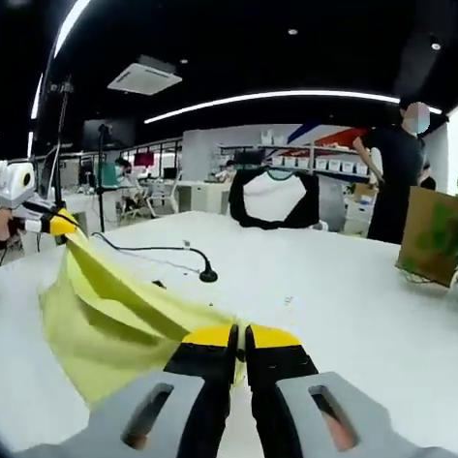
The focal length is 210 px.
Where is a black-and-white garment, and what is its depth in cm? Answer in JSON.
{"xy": [266, 200], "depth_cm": 99.6}
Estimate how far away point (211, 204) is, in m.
3.500
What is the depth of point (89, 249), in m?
0.227
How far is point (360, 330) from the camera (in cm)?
25.9
